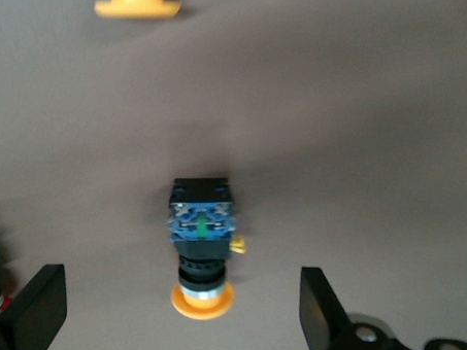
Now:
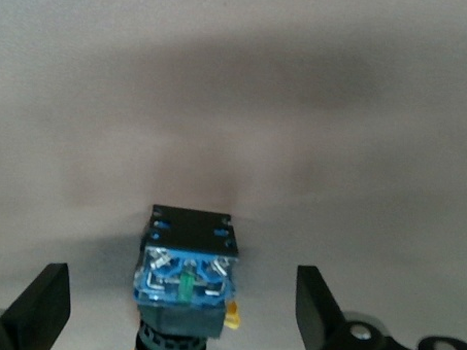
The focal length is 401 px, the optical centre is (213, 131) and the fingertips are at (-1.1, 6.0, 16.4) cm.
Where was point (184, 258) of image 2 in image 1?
[197, 207]
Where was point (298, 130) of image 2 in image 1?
[263, 114]
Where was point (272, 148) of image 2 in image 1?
[246, 129]
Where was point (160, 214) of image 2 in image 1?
[179, 184]
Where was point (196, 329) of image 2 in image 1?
[213, 254]
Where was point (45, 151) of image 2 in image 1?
[100, 154]
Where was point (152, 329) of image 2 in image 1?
[185, 258]
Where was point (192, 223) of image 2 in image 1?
[200, 186]
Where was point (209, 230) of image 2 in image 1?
[211, 188]
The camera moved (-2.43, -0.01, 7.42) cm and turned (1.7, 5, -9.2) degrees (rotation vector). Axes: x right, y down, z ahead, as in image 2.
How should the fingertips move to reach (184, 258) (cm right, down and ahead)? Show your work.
Same point in image 1: (197, 207)
Lens distortion: small
With the camera's turn undone = (197, 207) rotated by (-1.7, -5, 9.2) degrees = (149, 214)
Parallax in y = 214 − 258 = -44 px
Pixels from centre = 214 − 131 = 83 px
Depth = (focal length × move down − pixels from centre × move ahead) ÷ parallax = (401 × (-0.01) − 83 × 7.42) ÷ (-44) = (-4.01 − 615.86) ÷ (-44) = -619.87 ÷ (-44) = 14.1 cm
Right of the camera = (x − centre x) × depth ÷ focal length = (184 − 213) × 14.1 ÷ 401 = -1.0 cm
Down from the camera = (y − centre y) × depth ÷ focal length = (258 − 131) × 14.1 ÷ 401 = 4.5 cm
From the fingertips = (right, down, depth) − fingertips = (-1.0, 4.5, 14.1) − (-1.1, 6.0, 16.4) = (0.1, -1.5, -2.3) cm
If I closed now, would that point be between the fingertips? maybe
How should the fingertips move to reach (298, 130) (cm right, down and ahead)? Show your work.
Same point in image 1: (263, 114)
Lens distortion: small
With the camera's turn undone = (263, 114) rotated by (-1.7, -5, 9.2) degrees = (229, 131)
Parallax in x = 229 − 298 = -69 px
Pixels from centre = 229 − 213 = 16 px
Depth = (focal length × move right − pixels from centre × move ahead) ÷ parallax = (401 × (-2.43) − 16 × 7.42) ÷ (-69) = (-974.43 − 118.72) ÷ (-69) = -1093.15 ÷ (-69) = 15.8 cm
Right of the camera = (x − centre x) × depth ÷ focal length = (298 − 213) × 15.8 ÷ 401 = 3.3 cm
Down from the camera = (y − centre y) × depth ÷ focal length = (130 − 131) × 15.8 ÷ 401 = 0.0 cm
From the fingertips = (right, down, depth) − fingertips = (3.3, 0.0, 15.8) − (-1.1, 6.0, 16.4) = (4.4, -6.0, -0.6) cm
If I closed now, would that point be between the fingertips? no
